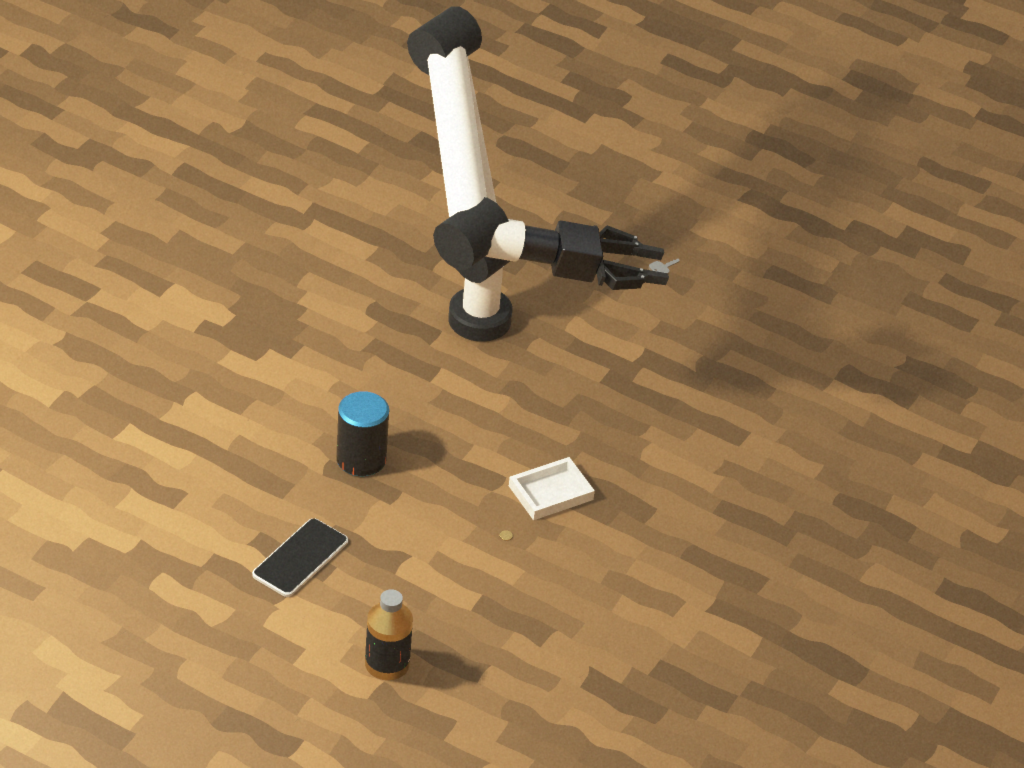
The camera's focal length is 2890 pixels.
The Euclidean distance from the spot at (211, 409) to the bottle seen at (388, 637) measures 59 cm.
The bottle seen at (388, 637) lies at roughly 390 cm from the camera.
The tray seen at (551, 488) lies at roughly 425 cm from the camera.
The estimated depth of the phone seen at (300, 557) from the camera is 411 cm.
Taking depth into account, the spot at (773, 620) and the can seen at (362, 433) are 65 cm apart.
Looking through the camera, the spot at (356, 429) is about 417 cm away.
